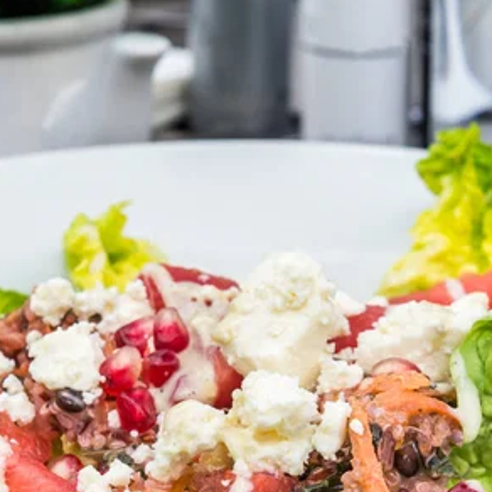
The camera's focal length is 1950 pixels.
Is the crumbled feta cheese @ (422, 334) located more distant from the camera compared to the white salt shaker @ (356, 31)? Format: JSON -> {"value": false}
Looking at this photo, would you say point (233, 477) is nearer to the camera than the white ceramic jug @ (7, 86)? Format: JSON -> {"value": true}
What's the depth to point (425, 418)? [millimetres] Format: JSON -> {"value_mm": 454}
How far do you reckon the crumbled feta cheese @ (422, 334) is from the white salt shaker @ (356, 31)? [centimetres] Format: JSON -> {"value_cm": 24.8}
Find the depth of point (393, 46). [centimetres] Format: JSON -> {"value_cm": 69.8}
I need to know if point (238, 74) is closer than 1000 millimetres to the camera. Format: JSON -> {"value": true}
